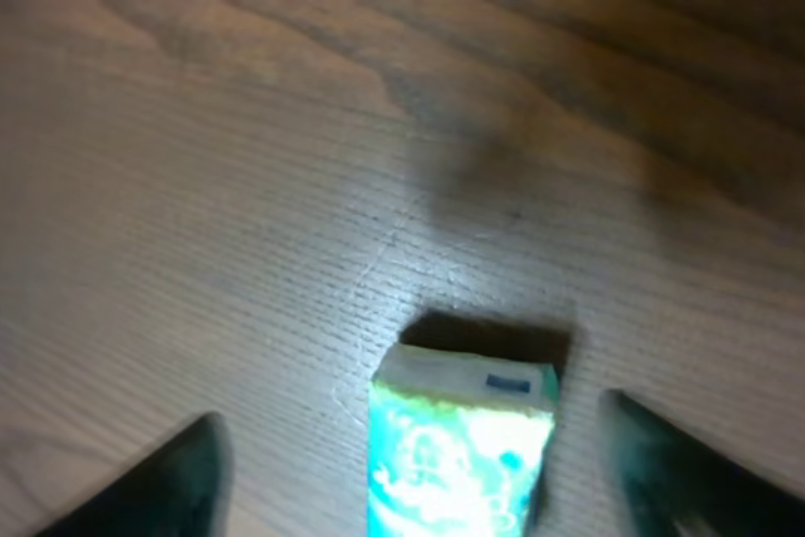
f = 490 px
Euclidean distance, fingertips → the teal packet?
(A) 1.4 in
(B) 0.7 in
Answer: A
